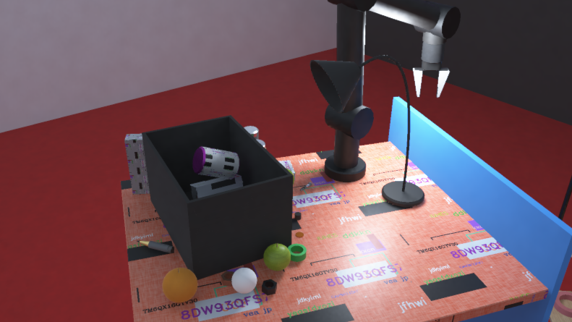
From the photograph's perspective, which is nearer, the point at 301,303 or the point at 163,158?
the point at 301,303

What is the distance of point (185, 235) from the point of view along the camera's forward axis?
3.970ft

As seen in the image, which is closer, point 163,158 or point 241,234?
point 241,234

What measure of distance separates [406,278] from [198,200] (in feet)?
1.733

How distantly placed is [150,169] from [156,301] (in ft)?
1.263

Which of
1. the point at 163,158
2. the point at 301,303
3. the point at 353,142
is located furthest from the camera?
the point at 353,142

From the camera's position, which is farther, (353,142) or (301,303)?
(353,142)

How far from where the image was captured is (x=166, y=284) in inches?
44.94

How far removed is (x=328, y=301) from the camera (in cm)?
118.3

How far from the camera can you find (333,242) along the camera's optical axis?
1366 mm

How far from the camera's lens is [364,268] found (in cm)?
128.2

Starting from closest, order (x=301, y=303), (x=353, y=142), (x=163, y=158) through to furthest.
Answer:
1. (x=301, y=303)
2. (x=163, y=158)
3. (x=353, y=142)

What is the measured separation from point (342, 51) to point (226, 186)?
1.611ft

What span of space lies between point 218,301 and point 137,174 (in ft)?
1.702

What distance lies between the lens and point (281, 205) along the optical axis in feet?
4.125

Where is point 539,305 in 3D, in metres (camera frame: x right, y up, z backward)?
(0.612, -0.349, -1.262)

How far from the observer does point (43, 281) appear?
2467 millimetres

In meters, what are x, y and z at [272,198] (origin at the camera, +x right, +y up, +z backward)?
(-0.031, -0.089, -1.235)

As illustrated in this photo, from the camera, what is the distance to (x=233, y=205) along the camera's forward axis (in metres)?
1.188

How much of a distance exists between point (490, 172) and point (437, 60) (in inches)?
20.19

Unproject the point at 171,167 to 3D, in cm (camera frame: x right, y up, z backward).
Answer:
(-32.9, -1.9, -149.7)

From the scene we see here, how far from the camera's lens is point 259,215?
123.9 cm

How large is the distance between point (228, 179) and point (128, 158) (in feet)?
0.981
